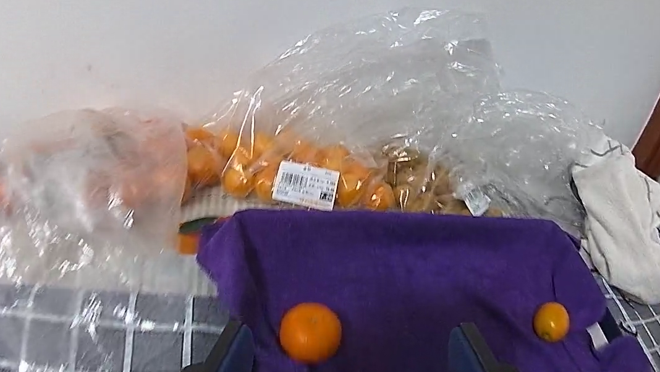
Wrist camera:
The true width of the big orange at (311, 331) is 0.040 m.
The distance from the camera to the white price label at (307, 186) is 0.347 m.
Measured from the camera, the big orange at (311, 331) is 0.232 m away.
